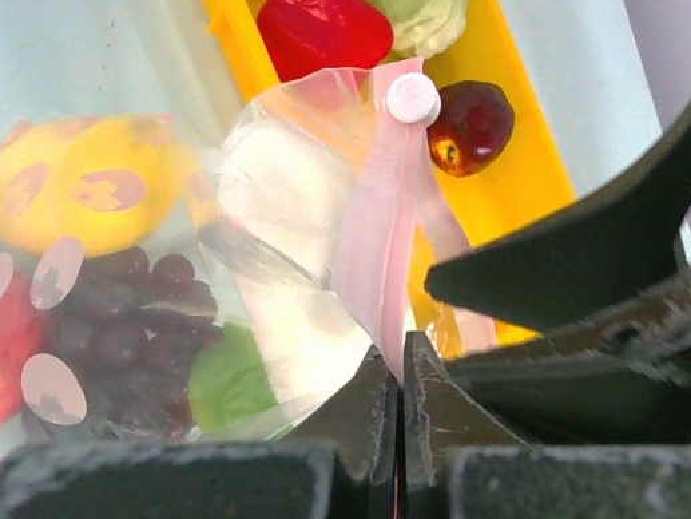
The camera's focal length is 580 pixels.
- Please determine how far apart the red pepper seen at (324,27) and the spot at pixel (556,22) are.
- About 0.362 metres.
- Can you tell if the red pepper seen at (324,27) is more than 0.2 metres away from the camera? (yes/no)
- Yes.
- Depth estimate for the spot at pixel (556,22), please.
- About 0.631 metres.
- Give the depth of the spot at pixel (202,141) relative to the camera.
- About 0.401 metres.
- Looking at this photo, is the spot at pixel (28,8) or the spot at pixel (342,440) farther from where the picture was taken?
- The spot at pixel (28,8).
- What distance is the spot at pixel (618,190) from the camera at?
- About 0.183 metres.
